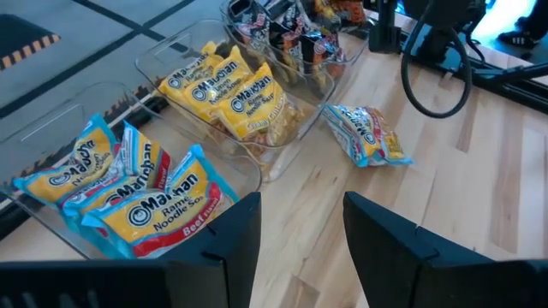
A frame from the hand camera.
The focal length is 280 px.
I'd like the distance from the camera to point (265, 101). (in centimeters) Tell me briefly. The camera is separated from point (265, 101) by 41.8 cm.
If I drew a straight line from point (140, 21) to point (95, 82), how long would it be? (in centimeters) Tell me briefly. The real-world distance between point (140, 21) and point (95, 82) is approximately 58.5 cm.
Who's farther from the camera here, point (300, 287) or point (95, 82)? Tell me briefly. Of point (300, 287) and point (95, 82), the camera is farther from point (95, 82).
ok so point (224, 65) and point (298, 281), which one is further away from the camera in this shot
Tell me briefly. As for point (224, 65) and point (298, 281), the farther away is point (224, 65).
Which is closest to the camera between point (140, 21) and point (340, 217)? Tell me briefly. Of point (140, 21) and point (340, 217), nearest the camera position is point (340, 217).
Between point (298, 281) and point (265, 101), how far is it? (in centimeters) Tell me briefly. The actual distance between point (265, 101) and point (298, 281) is close to 25.2 cm.
